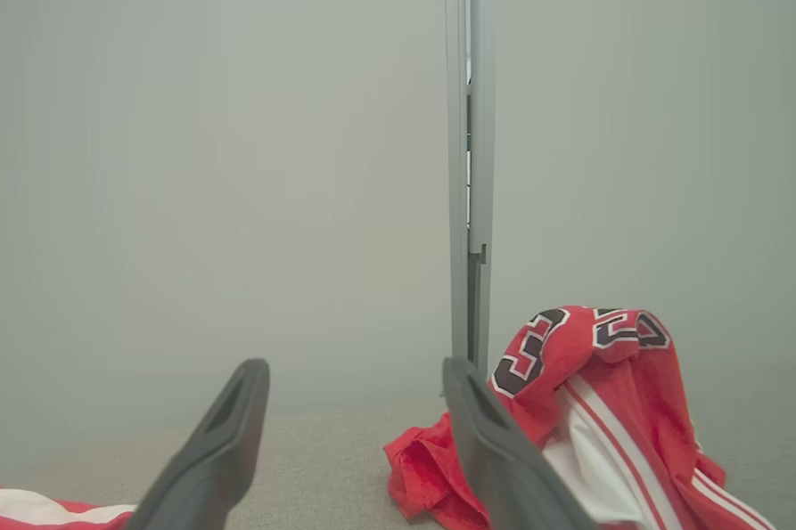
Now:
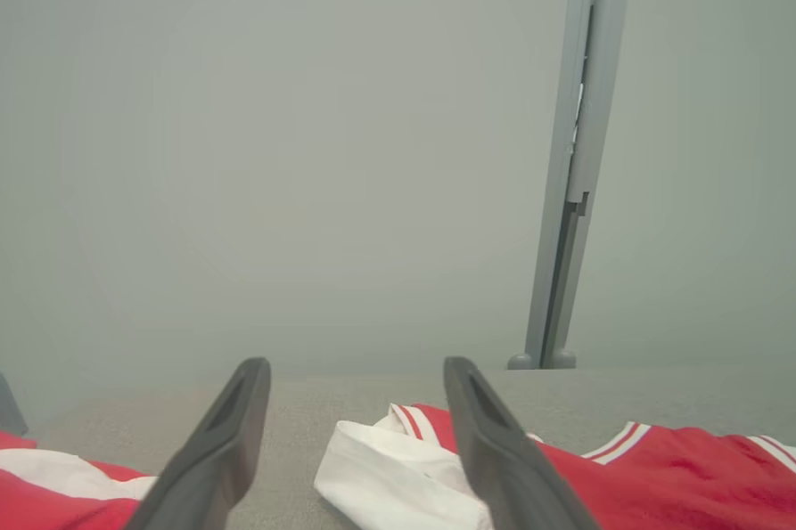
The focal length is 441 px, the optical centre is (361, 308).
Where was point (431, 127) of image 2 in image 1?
[349, 196]
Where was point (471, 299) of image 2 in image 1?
[400, 340]
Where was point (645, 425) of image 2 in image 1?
hidden
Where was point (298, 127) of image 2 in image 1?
[233, 202]
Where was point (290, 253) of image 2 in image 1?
[233, 310]
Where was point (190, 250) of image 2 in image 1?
[140, 314]
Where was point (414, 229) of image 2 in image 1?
[342, 282]
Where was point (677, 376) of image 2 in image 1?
hidden
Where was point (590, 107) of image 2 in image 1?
[479, 172]
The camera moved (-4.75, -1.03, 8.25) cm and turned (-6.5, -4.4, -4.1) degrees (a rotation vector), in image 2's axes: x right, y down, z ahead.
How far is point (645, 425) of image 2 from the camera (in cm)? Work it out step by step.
Match in image 1: hidden, so can't triangulate
Depth ≈ 33.7 cm
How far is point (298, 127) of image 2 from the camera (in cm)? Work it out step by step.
Match in image 1: (233, 202)
Lens distortion: small
With the camera's turn undone = (233, 202) rotated by (6.5, 4.4, 4.1) degrees = (275, 142)
Shift in x = 275 - 298 = -23 px
Pixels from centre = 275 - 361 = -86 px
Depth = (focal length * move right - pixels from centre * move ahead) / shift = (441 * (-4.75) - (-86) * 8.25) / (-23) = (-2094.75 - (-709.5)) / (-23) = -1385.25 / (-23) = 60.2 cm
